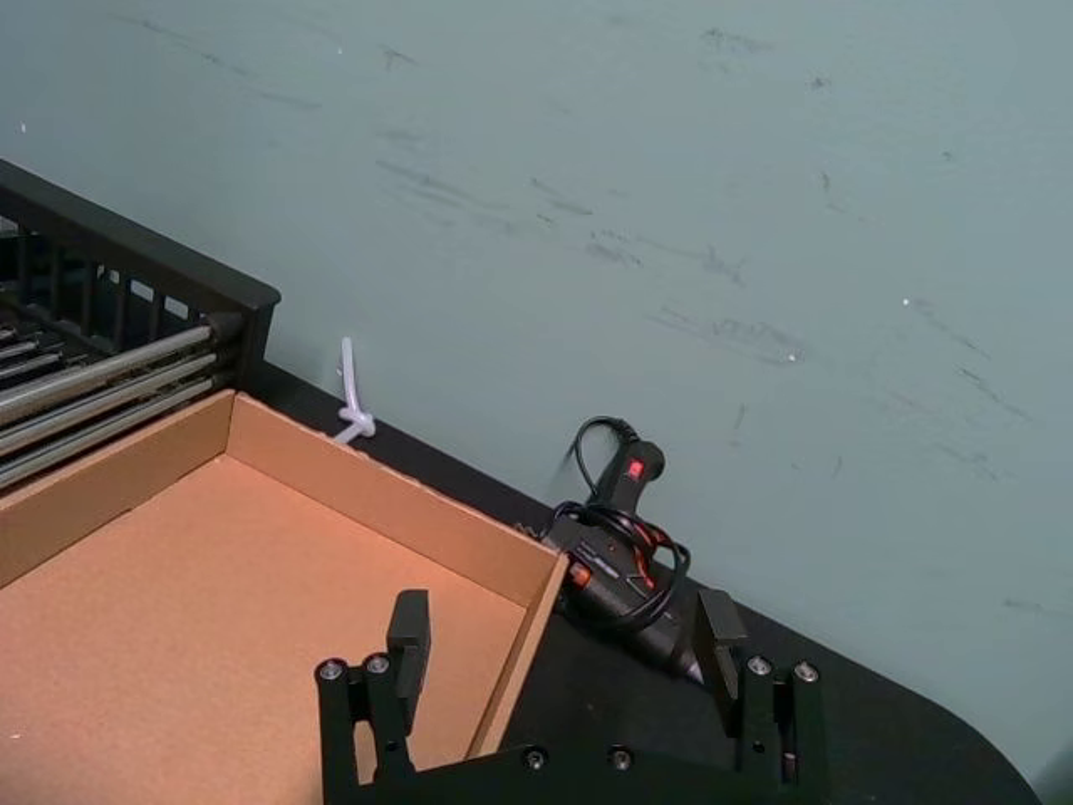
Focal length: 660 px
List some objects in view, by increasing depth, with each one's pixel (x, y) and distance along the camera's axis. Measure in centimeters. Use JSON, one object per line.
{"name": "brown cardboard box", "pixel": [173, 594], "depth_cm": 27.6}
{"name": "black glue gun", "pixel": [626, 576], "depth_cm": 34.3}
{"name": "black metal roller rack", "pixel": [109, 324], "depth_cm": 39.5}
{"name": "white cable tie", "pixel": [362, 423], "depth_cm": 42.2}

